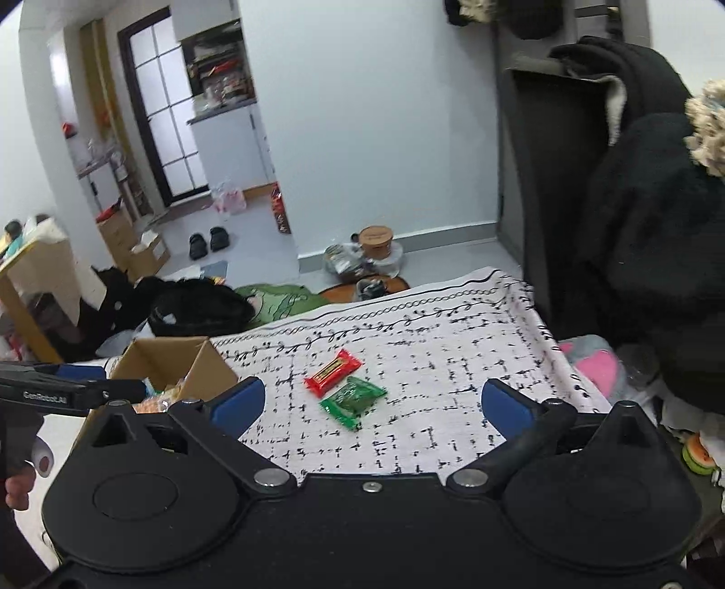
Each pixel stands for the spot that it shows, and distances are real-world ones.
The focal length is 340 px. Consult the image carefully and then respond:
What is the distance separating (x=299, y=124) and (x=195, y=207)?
1.96 m

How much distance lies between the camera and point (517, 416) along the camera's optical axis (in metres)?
0.10

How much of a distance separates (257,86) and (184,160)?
6.915ft

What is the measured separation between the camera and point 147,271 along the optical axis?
165.6 centimetres

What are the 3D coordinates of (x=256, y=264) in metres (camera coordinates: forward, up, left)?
(1.630, 0.172, 0.584)

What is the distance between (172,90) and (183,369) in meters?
3.04

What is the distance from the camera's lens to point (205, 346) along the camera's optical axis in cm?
35.3

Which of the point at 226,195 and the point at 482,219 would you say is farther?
the point at 226,195

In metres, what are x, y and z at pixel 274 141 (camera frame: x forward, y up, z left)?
(1.186, 0.618, 0.382)

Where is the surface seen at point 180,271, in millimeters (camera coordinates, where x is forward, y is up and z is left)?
(1705, 153, 1098)

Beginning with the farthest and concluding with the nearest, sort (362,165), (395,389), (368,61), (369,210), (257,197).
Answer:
1. (257,197)
2. (369,210)
3. (362,165)
4. (368,61)
5. (395,389)

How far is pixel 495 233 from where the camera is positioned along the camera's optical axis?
150.4 cm

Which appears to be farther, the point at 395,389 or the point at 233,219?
the point at 233,219

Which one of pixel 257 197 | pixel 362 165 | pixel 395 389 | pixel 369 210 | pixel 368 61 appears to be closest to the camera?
pixel 395 389

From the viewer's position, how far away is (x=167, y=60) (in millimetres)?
1998

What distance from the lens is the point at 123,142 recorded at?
7.371 feet

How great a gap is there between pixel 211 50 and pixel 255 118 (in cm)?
93.7

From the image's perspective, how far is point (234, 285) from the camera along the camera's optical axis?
1.51 meters

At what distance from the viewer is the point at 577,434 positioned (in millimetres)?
73

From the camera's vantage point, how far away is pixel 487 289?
48.5 cm

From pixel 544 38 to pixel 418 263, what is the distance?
103.5 cm

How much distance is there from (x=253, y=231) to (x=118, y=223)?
2.902 ft

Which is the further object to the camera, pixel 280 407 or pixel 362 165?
pixel 362 165
